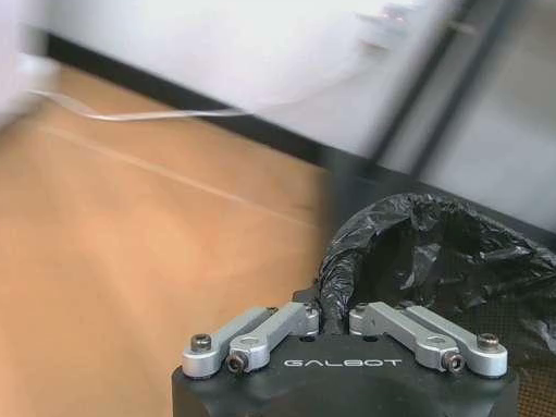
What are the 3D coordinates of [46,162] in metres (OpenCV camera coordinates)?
(-0.373, -0.074, 0.714)

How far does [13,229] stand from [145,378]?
0.911 feet

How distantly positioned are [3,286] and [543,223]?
114.2 centimetres

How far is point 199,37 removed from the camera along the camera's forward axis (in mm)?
888

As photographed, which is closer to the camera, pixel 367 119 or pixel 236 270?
pixel 236 270

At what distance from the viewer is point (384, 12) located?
790 millimetres

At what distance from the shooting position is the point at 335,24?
0.840m

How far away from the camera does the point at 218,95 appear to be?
95.7cm

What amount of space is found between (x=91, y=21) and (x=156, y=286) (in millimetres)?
607

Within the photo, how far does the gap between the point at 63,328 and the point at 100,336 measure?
42 mm

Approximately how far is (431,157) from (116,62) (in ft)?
2.265

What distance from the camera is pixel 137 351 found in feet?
1.746

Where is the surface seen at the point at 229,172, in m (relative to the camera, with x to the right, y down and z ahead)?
(-0.097, -0.073, 0.877)

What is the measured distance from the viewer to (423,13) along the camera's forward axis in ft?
2.645

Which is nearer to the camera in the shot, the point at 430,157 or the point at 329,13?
the point at 430,157

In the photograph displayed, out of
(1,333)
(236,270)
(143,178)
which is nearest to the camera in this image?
(1,333)

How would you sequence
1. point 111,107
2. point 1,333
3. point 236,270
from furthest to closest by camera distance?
point 111,107
point 236,270
point 1,333

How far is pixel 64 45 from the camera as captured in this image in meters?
0.921

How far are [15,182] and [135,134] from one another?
0.824 ft

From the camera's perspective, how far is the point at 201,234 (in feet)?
2.362

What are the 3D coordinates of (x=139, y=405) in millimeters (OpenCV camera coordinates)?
(-152, 217, 486)

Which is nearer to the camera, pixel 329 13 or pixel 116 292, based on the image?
pixel 116 292

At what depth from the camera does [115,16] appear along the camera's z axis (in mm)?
883
